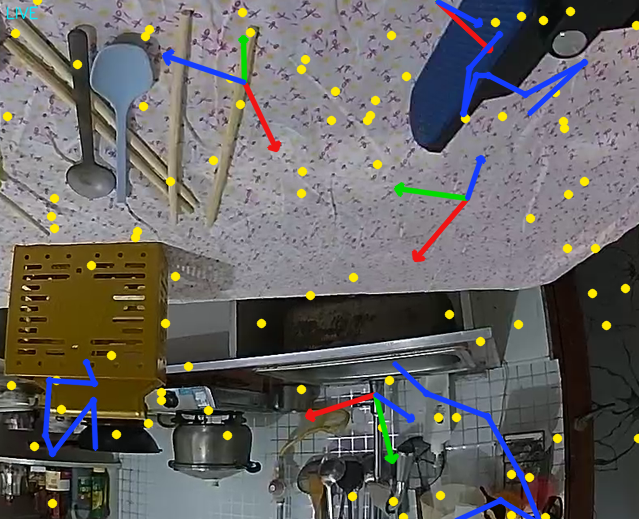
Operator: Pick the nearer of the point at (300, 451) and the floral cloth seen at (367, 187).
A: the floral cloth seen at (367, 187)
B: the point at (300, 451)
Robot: A
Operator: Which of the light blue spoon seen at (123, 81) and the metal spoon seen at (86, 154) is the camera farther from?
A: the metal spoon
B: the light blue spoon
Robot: A
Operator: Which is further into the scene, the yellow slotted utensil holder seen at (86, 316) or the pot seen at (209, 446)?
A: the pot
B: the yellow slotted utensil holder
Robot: A
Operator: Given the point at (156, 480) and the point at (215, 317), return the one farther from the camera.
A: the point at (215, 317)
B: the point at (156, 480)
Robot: B
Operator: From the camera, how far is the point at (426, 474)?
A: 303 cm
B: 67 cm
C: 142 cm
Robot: C
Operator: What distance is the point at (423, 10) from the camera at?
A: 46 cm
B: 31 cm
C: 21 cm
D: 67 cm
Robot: C
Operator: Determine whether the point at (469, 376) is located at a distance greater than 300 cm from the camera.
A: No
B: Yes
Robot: A
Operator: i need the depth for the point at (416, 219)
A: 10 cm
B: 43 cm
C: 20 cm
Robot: B
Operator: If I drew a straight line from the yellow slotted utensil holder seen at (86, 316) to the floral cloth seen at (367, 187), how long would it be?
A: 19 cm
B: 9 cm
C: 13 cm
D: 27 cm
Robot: D
